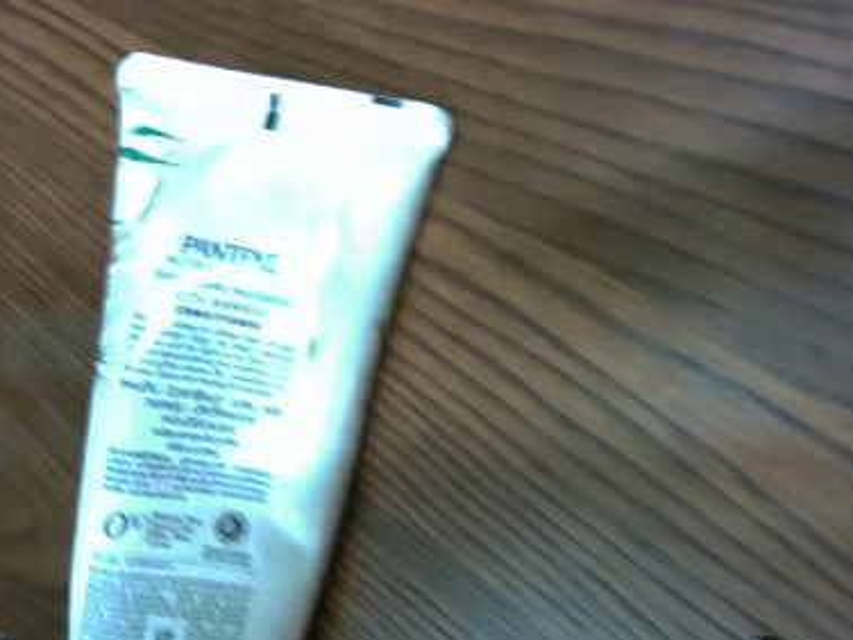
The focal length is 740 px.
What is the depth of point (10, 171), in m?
0.249
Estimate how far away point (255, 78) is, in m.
0.168
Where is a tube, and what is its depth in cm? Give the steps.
Position in the image: (275, 169)
Edges: (86, 433), (353, 458)
Size in pixels = √((353 - 86)² + (458 - 433)²) = 268 px
Real size ≈ 6.2 cm
Depth = focal length × real size / size in pixels = 740 × 6.2 / 268 = 17.1 cm
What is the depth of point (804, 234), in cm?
13.3
